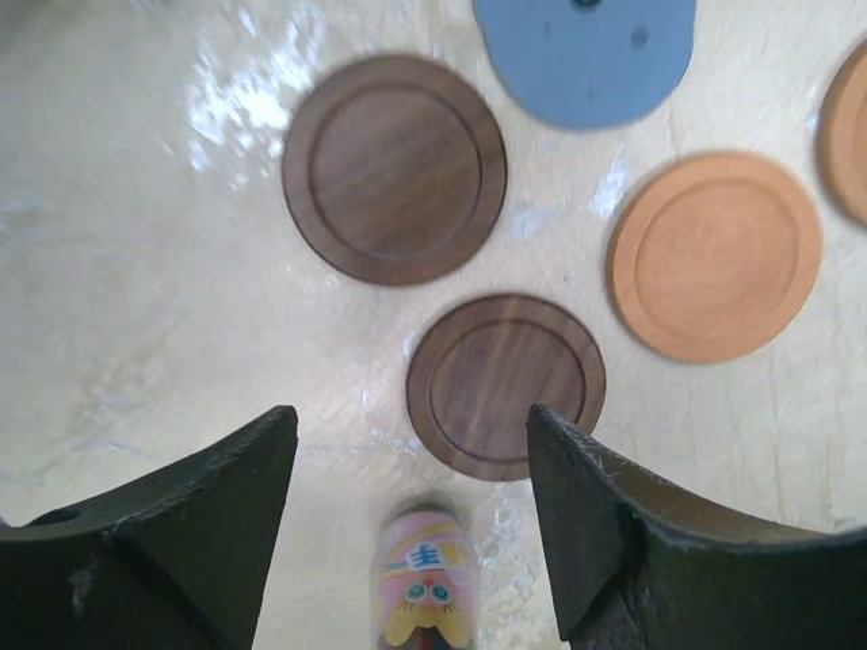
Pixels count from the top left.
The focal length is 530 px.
Q1. To get to the dark brown coaster at (501, 355) in this view, which way must the tan-orange coaster at (714, 257) slide, left or right?
A1. left

Q2. what sideways direction should the blue-grey coaster at (585, 64) move in to be centred in the image horizontally?
A2. left

Q3. Against the blue-grey coaster at (585, 64), is the dark brown coaster at (501, 355) down or up in the picture?
A3. down

Q4. Relative to the dark brown coaster at (501, 355), is the tan-orange coaster at (714, 257) up or down in the image?
A4. up

